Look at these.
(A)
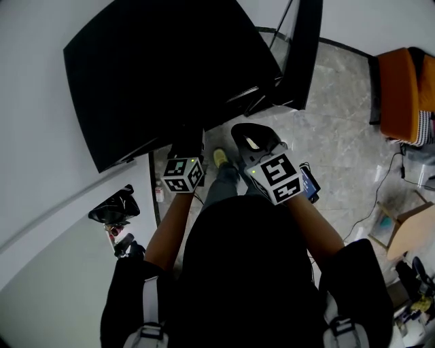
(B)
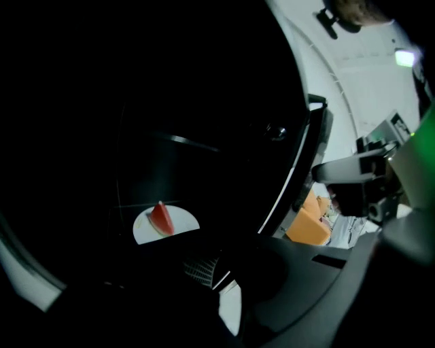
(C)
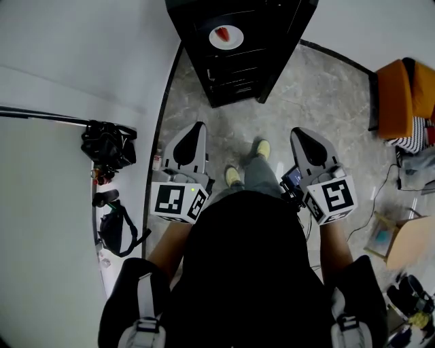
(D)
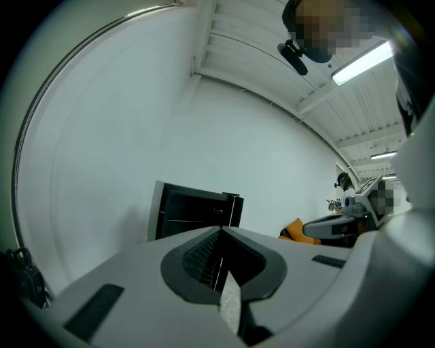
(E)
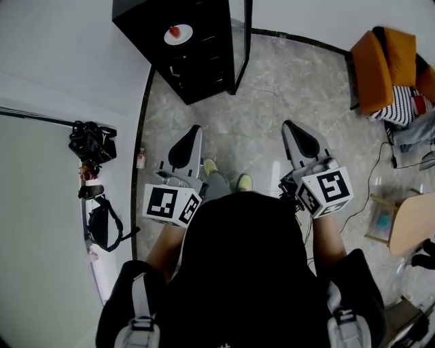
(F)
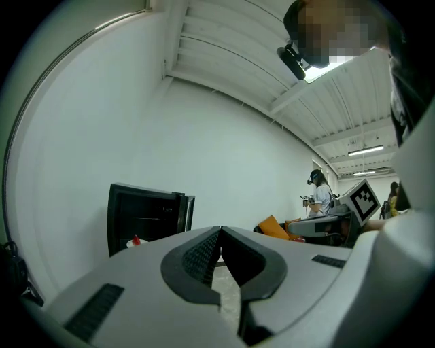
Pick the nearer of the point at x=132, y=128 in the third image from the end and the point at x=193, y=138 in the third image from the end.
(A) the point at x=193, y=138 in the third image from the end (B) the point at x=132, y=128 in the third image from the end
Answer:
B
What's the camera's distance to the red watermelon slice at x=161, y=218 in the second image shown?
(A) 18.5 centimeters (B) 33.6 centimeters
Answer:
A
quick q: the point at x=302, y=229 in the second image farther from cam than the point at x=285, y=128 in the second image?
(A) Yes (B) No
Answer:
A
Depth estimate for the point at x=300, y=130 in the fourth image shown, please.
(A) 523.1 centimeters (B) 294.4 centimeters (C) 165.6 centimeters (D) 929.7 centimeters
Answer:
C
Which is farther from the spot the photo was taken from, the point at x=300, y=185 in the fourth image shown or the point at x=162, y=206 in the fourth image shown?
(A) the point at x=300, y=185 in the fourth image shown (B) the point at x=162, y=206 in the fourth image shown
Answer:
A
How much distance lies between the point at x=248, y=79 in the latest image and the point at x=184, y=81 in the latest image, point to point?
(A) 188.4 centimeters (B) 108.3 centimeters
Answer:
B
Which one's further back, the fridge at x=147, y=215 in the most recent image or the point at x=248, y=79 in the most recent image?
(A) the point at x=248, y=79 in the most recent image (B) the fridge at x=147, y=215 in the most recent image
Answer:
A
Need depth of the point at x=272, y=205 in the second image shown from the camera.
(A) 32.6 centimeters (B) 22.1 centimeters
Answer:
B
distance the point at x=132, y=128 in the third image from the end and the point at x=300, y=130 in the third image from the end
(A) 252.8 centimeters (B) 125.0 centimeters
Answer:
A
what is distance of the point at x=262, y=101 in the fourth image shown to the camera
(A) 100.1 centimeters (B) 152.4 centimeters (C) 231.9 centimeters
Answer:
B
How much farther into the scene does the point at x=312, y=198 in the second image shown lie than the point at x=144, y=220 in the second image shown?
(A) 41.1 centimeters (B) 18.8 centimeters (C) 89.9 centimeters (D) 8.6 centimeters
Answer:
C
